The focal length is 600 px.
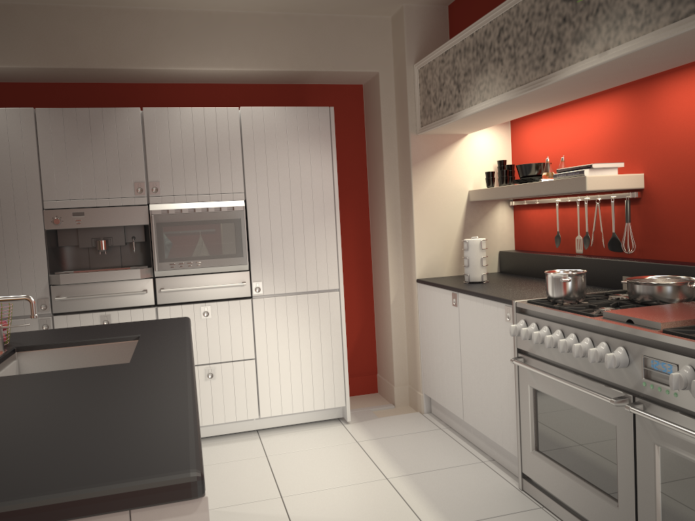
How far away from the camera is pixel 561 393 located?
2.79 m

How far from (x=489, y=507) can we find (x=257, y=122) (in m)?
2.74

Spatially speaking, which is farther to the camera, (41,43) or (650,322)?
(41,43)

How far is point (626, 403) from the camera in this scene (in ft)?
7.73

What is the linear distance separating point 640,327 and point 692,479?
0.55m

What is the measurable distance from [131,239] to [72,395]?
2484 millimetres

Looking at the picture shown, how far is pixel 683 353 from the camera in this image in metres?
2.12

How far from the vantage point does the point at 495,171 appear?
459cm

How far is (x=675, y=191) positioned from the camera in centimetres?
311

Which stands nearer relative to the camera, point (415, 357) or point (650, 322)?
point (650, 322)

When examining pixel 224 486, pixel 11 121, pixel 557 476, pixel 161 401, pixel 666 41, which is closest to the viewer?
pixel 161 401

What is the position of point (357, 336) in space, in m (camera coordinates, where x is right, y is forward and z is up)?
(0.08, 5.10, -0.68)

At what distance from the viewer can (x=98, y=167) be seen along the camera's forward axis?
3.82m

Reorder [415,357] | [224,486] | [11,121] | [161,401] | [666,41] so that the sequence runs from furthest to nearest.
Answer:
[415,357] > [11,121] > [224,486] > [666,41] > [161,401]

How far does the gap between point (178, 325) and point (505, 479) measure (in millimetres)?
1971

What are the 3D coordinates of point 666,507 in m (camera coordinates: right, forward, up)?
(1.18, 2.22, -0.93)

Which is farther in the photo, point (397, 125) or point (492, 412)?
point (397, 125)

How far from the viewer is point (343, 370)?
14.2ft

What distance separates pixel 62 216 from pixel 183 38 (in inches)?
58.6

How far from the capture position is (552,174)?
148 inches

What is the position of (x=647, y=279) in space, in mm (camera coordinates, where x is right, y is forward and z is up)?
(1483, 2973, -113)

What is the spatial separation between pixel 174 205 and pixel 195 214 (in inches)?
5.8

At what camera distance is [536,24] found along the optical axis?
114 inches
